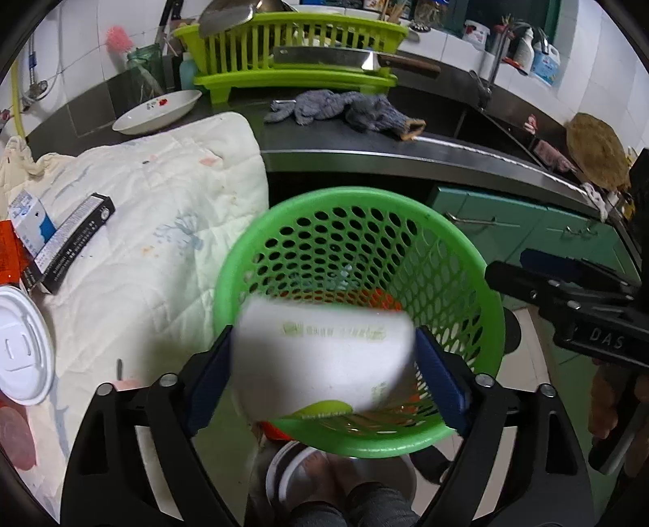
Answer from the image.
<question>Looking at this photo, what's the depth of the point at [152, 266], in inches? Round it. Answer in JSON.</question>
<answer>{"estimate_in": 6}</answer>
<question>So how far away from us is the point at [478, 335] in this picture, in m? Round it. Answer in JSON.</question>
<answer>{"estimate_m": 0.22}</answer>
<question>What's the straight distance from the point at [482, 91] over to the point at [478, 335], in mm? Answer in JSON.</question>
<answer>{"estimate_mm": 767}</answer>
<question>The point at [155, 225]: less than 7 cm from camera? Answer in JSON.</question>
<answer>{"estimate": false}</answer>
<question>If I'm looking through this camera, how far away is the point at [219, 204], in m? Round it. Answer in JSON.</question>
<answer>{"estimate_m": 0.25}</answer>
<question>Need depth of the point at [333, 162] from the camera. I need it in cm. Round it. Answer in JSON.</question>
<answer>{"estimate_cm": 29}</answer>
